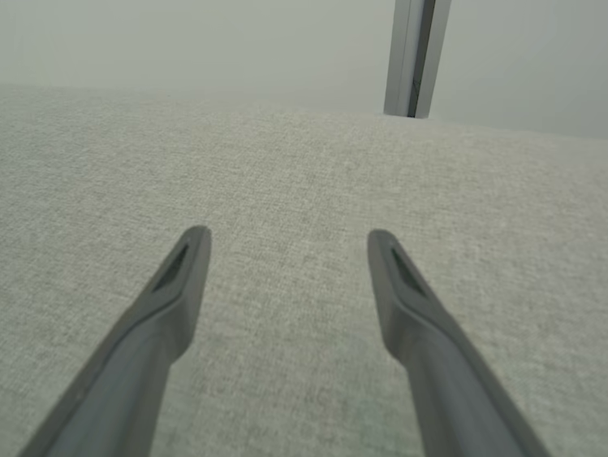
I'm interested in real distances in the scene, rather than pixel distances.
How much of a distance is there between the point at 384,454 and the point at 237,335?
54mm

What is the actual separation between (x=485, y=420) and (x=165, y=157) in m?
0.205

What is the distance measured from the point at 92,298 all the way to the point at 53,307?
1.3cm

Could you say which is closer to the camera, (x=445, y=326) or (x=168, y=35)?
(x=445, y=326)

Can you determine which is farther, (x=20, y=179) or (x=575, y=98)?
(x=575, y=98)

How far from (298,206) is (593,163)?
180 millimetres

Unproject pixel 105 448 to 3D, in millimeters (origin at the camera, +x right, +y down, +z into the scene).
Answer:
(-28, 31, 55)

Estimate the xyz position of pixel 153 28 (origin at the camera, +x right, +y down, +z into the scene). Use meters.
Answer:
(-0.241, -0.321, 0.613)

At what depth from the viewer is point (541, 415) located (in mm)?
106

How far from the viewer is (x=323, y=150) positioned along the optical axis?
23.2 cm

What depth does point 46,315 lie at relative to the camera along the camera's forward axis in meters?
0.131

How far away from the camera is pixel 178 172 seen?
0.207m

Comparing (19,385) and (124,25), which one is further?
(124,25)

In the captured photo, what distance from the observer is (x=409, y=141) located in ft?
0.816

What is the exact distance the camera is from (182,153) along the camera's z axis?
8.96 inches

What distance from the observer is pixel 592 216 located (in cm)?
17.9

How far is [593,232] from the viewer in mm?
169

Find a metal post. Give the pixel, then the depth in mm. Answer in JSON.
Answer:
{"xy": [413, 16], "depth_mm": 506}
